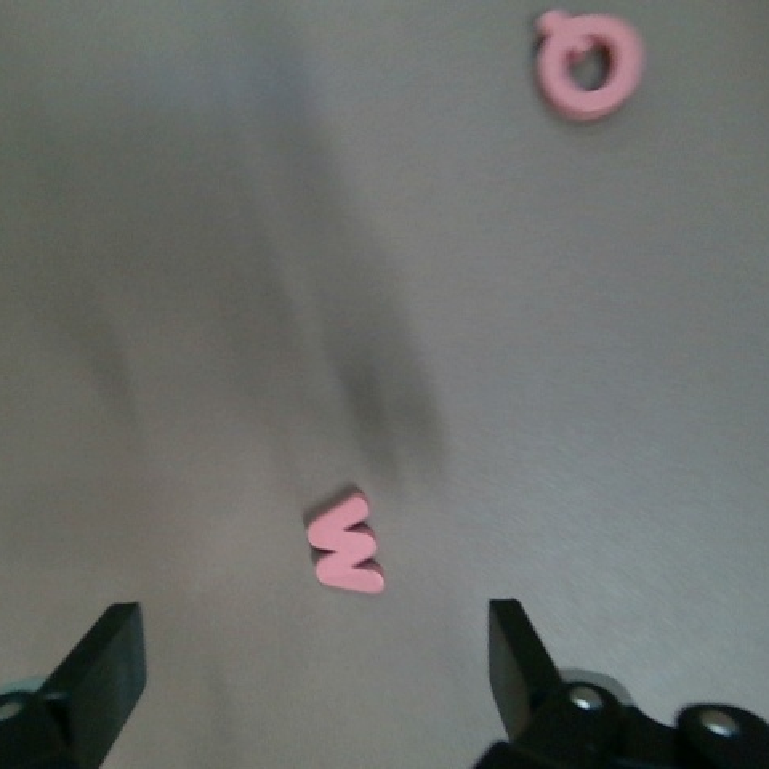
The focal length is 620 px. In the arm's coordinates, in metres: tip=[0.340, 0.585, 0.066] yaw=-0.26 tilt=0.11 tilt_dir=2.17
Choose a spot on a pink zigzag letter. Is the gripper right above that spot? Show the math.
Pink zigzag letter: pixel (348, 567)
Going straight down, the gripper lands at: (340, 541)
Offset right in the picture: about 0.003 m
Offset up in the picture: about -0.010 m
Picture right, in the arm's axes = (cos(yaw), sin(yaw)) = (cos(-0.26), sin(-0.26)) = (0.966, -0.257)
Picture up, in the arm's axes = (-sin(yaw), cos(yaw)) = (0.257, 0.966)
Move = offset right * picture right + offset up * picture up = 0.003 * (0.966, -0.257) + (-0.010) * (0.257, 0.966) = (0.000, -0.010) m
Goal = tip + move = (0.340, 0.585) + (0.000, -0.010) = (0.340, 0.575) m
Length of the move = sqrt(0.000^2 + (-0.010)^2) = 0.010 m
Lined up (within 0.02 m)? 0.010 < 0.02, so yes
